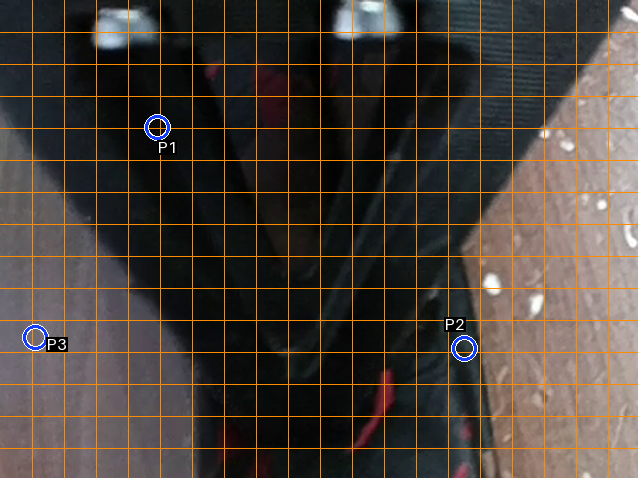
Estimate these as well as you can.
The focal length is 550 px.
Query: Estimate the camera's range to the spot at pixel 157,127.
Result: ~5.7 centimetres.
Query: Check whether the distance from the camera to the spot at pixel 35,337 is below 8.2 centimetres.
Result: No.
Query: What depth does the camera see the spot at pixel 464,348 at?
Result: ~8.7 centimetres.
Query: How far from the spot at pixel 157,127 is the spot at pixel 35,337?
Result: ~13.2 centimetres.
